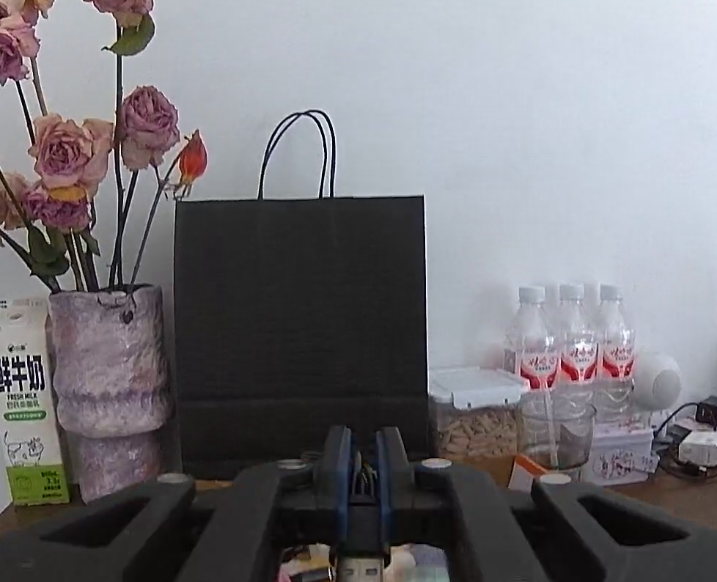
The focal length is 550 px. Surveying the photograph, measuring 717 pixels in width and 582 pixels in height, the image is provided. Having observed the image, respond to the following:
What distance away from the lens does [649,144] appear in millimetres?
694

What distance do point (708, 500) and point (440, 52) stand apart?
621 millimetres

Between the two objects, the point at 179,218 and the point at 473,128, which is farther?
the point at 473,128

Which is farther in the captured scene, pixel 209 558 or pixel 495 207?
pixel 495 207

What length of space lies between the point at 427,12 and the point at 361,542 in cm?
68.4

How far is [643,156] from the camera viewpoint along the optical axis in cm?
69.4

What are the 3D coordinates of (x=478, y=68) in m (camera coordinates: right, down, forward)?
(0.153, -0.287, 0.652)

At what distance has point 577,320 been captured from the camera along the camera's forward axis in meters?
0.649

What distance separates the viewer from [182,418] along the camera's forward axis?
1.690 ft

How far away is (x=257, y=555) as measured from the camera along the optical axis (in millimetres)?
70

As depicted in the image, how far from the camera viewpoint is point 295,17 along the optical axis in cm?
61.7

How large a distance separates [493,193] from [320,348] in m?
0.301

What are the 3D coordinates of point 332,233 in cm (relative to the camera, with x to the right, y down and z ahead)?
(-2.5, -5.6, 53.4)

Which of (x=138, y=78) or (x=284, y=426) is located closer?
(x=284, y=426)

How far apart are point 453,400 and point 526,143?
1.143 ft

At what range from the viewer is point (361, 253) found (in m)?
0.534

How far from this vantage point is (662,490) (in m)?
0.520
